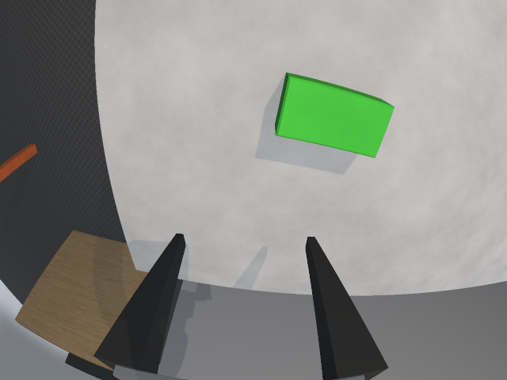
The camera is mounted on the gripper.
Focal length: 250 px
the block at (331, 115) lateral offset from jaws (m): right 0.051
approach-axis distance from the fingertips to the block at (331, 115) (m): 0.024
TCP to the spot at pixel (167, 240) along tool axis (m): 0.053
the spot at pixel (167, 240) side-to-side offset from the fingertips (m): left 0.082
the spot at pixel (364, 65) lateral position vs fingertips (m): right 0.077
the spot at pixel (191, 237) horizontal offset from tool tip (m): left 0.055
